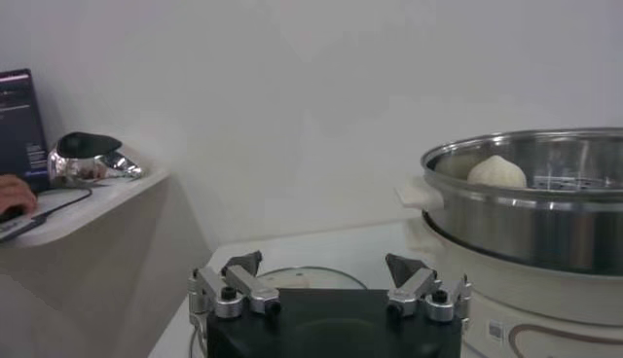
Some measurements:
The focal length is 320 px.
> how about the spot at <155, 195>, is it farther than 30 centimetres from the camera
yes
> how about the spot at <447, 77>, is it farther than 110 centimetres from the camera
no
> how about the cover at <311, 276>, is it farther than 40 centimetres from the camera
yes
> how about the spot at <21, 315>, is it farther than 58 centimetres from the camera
yes
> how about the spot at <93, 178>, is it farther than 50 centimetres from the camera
yes
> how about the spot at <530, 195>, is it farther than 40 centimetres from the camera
no
